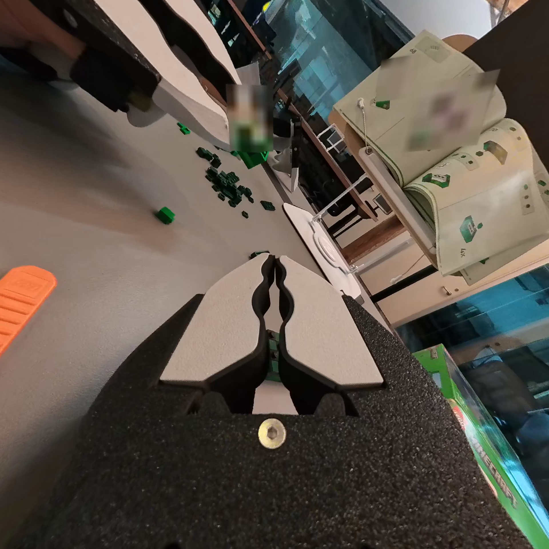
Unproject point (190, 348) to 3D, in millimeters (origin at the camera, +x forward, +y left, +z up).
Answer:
(72, 26, -23)

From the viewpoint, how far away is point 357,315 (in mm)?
86

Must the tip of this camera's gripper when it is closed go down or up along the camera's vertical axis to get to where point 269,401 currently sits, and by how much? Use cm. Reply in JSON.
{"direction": "down", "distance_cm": 10.0}

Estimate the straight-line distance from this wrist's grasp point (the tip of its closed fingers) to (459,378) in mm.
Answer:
435

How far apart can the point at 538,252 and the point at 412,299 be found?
1.438 meters

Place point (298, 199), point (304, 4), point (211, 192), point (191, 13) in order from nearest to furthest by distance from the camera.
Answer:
1. point (191, 13)
2. point (211, 192)
3. point (298, 199)
4. point (304, 4)

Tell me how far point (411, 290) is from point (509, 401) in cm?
153.5

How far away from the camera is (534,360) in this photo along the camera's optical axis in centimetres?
325.6

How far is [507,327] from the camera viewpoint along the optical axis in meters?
3.044

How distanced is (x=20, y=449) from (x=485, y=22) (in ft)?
16.098

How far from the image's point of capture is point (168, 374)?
65 millimetres

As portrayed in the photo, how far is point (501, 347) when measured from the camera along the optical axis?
9.887ft

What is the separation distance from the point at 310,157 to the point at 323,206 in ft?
1.771

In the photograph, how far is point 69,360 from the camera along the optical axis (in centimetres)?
9.8

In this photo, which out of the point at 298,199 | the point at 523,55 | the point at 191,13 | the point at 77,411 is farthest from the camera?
the point at 298,199

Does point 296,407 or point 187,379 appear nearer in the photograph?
point 187,379

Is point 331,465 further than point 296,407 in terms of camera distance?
No

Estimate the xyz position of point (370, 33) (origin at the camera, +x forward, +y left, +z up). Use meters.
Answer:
(3.598, -1.503, 3.758)

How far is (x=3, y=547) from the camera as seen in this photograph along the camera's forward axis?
2.59 inches

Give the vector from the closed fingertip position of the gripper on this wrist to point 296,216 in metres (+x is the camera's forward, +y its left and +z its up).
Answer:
(0.316, -0.043, 0.106)

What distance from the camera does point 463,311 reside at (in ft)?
10.653

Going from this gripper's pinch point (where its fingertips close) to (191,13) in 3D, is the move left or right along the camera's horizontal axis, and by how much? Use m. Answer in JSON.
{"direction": "left", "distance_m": 0.052}

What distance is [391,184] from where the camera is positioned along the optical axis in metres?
0.374

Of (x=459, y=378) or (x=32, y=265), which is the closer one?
(x=32, y=265)

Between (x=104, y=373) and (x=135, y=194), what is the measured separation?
0.436ft

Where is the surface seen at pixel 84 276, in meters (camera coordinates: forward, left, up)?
(0.120, 0.099, -0.001)

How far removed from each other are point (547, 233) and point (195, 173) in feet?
1.711
